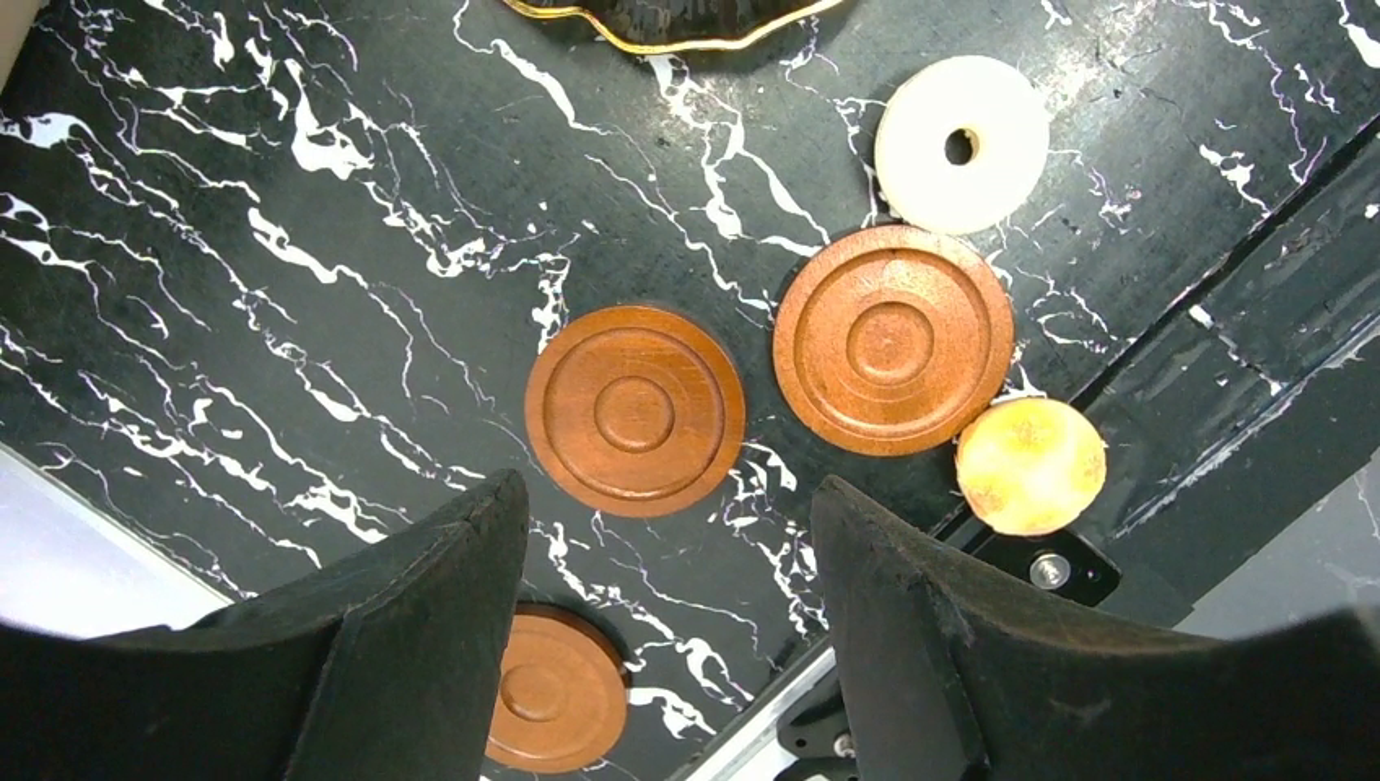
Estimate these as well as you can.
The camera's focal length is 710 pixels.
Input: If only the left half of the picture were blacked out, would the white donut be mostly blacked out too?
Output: no
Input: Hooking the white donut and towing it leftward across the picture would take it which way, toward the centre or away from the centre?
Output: toward the centre
